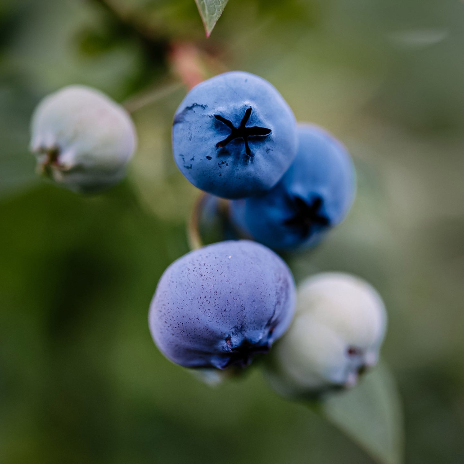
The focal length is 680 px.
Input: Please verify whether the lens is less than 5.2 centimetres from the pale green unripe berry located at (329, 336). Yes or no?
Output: No
